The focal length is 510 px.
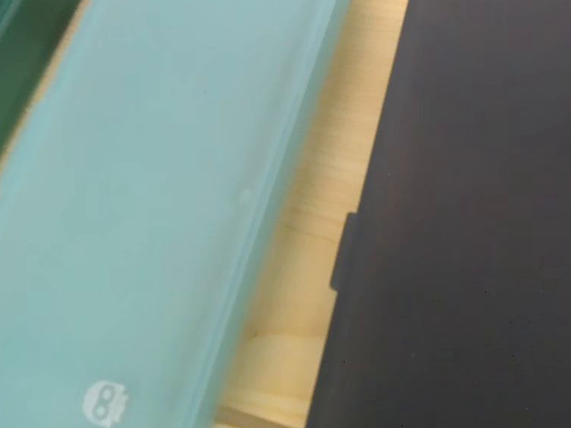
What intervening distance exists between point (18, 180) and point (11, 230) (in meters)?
0.015

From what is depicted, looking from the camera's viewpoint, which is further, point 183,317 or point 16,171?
point 16,171

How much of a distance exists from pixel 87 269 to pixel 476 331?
0.342ft

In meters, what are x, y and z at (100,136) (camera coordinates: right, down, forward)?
(-0.053, -0.021, 0.164)

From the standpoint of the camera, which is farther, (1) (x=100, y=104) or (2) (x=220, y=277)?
(1) (x=100, y=104)

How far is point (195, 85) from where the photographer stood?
0.161m

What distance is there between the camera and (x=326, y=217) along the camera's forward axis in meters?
0.160

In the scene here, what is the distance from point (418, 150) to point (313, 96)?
1.78 inches

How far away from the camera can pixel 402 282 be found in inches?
4.33

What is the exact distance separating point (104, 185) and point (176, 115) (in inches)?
1.09

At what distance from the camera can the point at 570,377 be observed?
0.092 meters

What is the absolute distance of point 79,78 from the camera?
175mm

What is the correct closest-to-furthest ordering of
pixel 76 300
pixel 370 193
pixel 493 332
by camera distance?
pixel 493 332 → pixel 370 193 → pixel 76 300

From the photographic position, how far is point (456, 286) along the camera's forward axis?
4.17 inches

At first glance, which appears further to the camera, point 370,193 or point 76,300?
point 76,300

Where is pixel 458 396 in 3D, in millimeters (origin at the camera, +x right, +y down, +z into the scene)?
(35, 35, 97)

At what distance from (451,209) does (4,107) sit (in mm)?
149

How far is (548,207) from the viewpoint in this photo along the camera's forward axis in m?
0.106

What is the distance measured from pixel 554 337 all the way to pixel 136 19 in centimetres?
15.4

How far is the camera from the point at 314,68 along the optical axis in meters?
0.154

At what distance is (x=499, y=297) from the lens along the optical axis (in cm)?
10.2

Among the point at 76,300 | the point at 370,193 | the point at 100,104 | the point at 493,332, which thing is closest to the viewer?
the point at 493,332

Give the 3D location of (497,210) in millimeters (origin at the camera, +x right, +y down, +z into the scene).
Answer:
(49, -1, 109)
